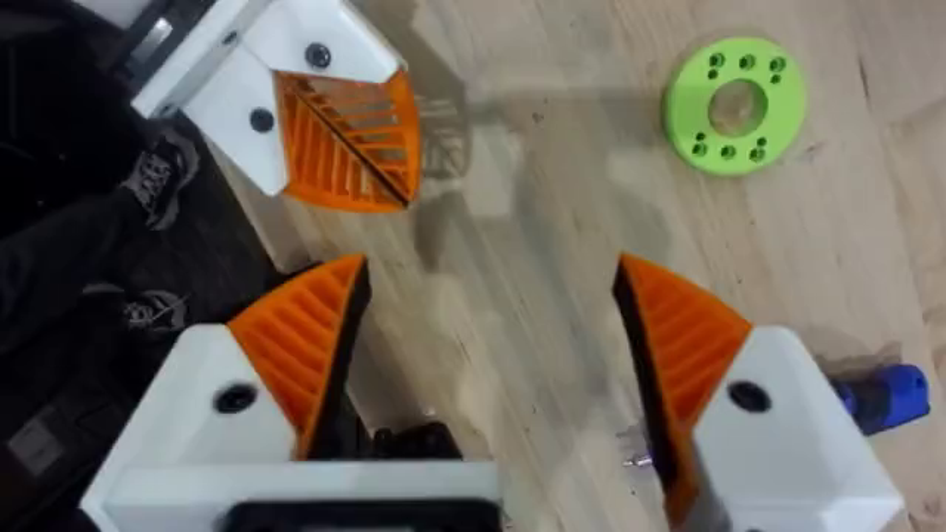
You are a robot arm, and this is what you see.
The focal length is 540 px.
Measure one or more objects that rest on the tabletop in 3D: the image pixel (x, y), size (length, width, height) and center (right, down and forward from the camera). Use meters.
green plastic ring: [778, 82]; [0.086, 0.085, 0.021]; [0.171, -0.106, 0.357] m

